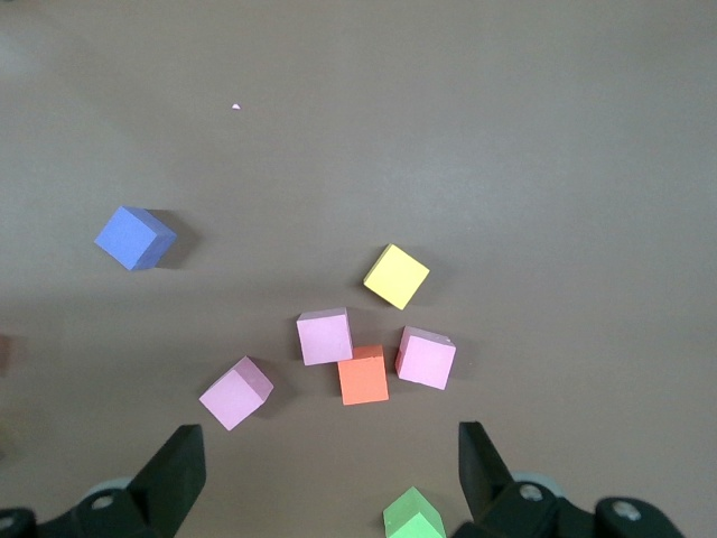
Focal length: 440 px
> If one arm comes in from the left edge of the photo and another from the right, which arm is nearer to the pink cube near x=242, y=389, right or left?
Left.
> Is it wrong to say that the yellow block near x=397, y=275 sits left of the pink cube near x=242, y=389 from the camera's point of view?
Yes.
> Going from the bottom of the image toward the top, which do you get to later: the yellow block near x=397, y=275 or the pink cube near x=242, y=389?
The yellow block.
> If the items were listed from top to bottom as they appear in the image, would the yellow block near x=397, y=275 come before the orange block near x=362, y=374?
Yes.
